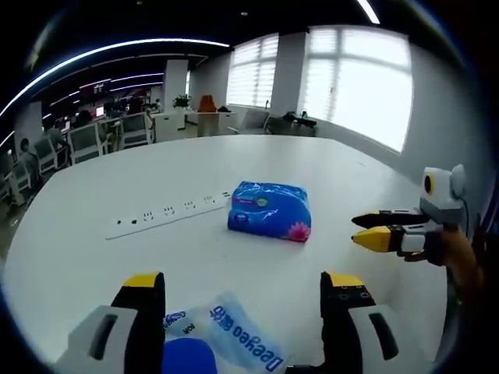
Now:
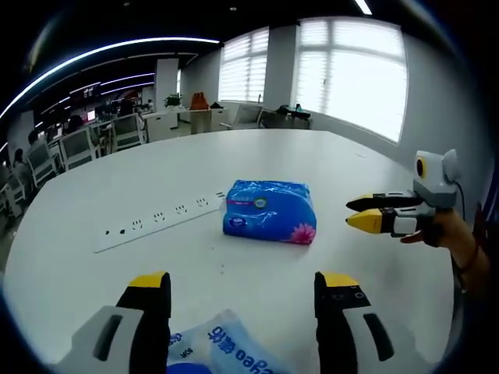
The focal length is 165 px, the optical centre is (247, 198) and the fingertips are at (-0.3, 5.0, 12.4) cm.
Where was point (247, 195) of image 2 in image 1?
[251, 195]
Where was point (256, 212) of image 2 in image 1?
[257, 210]
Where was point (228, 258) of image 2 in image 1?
[231, 249]
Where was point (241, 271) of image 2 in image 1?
[242, 261]
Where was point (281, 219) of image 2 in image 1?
[280, 217]
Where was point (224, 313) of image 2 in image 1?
[225, 295]
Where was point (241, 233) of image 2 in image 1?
[244, 228]
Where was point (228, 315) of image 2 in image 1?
[229, 296]
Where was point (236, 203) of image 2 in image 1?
[240, 202]
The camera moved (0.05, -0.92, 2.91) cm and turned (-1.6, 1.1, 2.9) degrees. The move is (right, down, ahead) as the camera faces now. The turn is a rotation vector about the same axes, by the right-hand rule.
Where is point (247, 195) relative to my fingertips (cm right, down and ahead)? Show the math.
In image 1: (251, 195)
Lens distortion: small
Corrected for the turn = (251, 195) rotated by (1.6, -1.1, -2.9) degrees = (248, 190)
Parallax in y = 190 − 195 = -5 px, too small to triangulate
Depth ≈ 23.3 cm
Right of the camera = (x − centre x) × depth / focal length = (247 − 247) × 23.3 / 165 = 0.0 cm
Down from the camera = (y − centre y) × depth / focal length = (195 − 198) × 23.3 / 165 = -0.4 cm
Offset = (right, down, depth) − fingertips = (0.0, -0.4, 23.3) − (-0.3, 5.0, 12.4) = (0.3, -5.4, 10.9) cm
If I closed now, would that point be between the fingertips? no
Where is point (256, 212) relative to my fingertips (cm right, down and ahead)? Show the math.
In image 1: (257, 210)
Lens distortion: small
Corrected for the turn = (257, 210) rotated by (1.6, -1.1, -2.9) degrees = (254, 205)
Parallax in y = 205 − 212 = -7 px, too small to triangulate
Depth ≈ 23.1 cm
Right of the camera = (x − centre x) × depth / focal length = (256 − 247) × 23.1 / 165 = 1.3 cm
Down from the camera = (y − centre y) × depth / focal length = (212 − 198) × 23.1 / 165 = 2.0 cm
Offset = (right, down, depth) − fingertips = (1.3, 2.0, 23.1) − (-0.3, 5.0, 12.4) = (1.6, -3.0, 10.7) cm
If I closed now, would that point be between the fingertips? no
